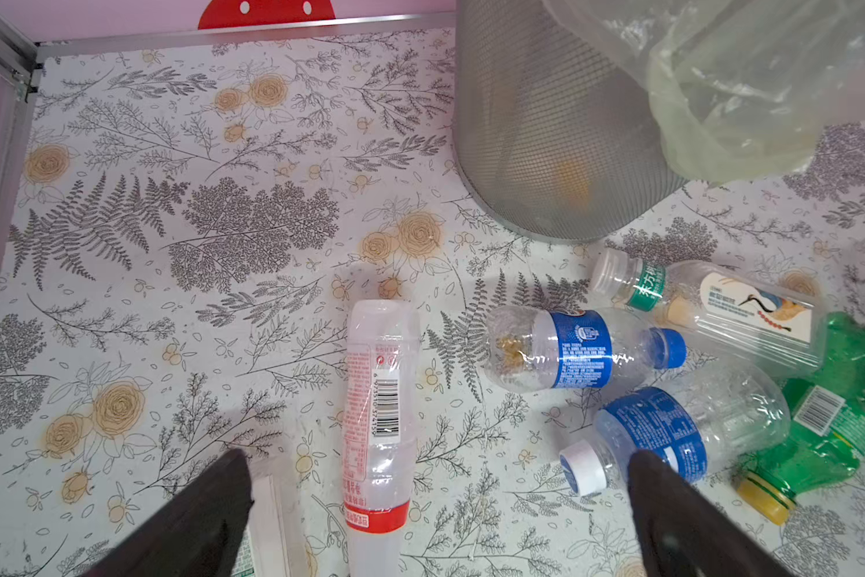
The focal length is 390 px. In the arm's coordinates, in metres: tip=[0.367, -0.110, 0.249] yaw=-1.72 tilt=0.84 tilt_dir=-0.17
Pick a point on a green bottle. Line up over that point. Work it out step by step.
Green bottle: pixel (838, 401)
Spot straight below the gripper: (430, 429)
Offset right in the image ≈ 0.297 m
Offset up in the image ≈ 0.018 m
Image right, in the arm's axes = (cos(yaw), sin(yaw)) = (cos(-1.72), sin(-1.72)) = (-0.149, -0.989)
Image up, in the arm's axes = (-sin(yaw), cos(yaw)) = (0.989, -0.149)
Move = offset right * image right + offset up * image up = 0.297 * (-0.149, -0.989) + 0.018 * (0.989, -0.149) = (-0.026, -0.296) m
New position = tip + move = (0.367, -0.110) + (-0.026, -0.296) = (0.341, -0.406) m
Length of the move = sqrt((-0.026)^2 + (-0.296)^2) = 0.297 m
Lined up before moving (within 0.02 m)? 0.297 >= 0.02, so no
